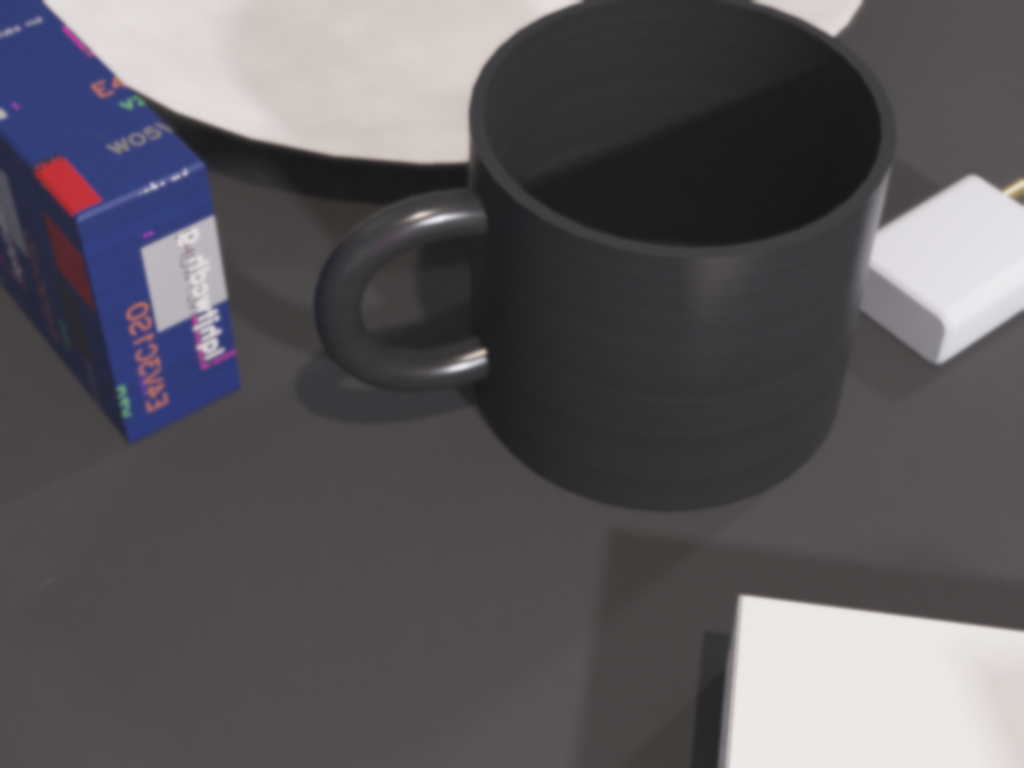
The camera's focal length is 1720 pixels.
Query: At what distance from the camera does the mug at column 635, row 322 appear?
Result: approximately 34.0cm
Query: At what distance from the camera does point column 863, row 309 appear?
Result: approximately 42.3cm
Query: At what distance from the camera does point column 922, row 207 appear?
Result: approximately 42.6cm
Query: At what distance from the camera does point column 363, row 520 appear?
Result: approximately 37.9cm
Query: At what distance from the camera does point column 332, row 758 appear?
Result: approximately 33.9cm
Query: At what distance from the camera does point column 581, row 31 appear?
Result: approximately 38.4cm
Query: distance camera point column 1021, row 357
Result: approximately 41.5cm
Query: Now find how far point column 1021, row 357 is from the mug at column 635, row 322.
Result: approximately 12.4cm
